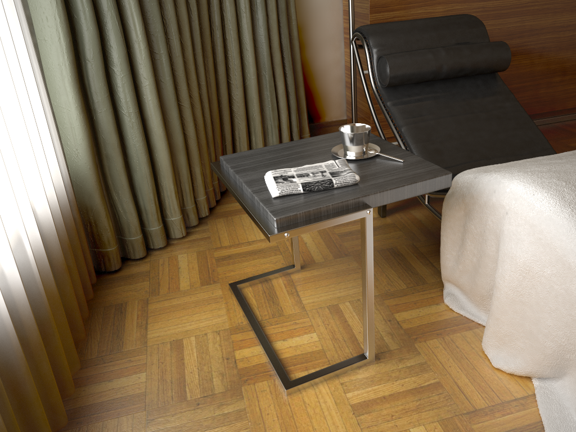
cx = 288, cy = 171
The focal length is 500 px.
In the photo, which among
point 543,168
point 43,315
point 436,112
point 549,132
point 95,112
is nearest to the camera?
point 43,315

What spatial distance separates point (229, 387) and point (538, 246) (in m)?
0.89

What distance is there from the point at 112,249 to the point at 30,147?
70cm

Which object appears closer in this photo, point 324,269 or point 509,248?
point 509,248

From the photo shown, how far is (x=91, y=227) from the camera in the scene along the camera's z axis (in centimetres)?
188

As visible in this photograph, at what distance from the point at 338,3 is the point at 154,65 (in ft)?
4.90

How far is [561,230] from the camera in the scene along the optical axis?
114cm

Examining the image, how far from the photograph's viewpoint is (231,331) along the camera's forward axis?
5.22 feet

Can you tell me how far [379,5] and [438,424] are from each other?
2086 millimetres

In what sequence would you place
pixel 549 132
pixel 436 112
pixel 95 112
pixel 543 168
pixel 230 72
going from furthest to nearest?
pixel 549 132
pixel 230 72
pixel 436 112
pixel 95 112
pixel 543 168

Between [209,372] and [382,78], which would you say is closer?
[209,372]

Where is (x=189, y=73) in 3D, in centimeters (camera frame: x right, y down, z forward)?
(-43, -42, 216)

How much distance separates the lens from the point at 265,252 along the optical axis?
79.6 inches

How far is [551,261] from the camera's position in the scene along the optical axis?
3.83ft

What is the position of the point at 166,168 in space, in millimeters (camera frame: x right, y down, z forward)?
(-499, -12, 2034)

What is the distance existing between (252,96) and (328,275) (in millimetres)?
1149

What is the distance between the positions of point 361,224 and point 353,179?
12 cm

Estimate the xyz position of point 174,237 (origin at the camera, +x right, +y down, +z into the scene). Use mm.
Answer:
(-489, 284, 2144)

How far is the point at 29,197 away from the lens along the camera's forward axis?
135 cm

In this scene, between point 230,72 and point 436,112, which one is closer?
point 436,112

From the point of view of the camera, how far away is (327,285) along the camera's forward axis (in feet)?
5.84

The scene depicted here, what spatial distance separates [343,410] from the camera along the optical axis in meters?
1.28

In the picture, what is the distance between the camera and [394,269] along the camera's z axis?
184cm
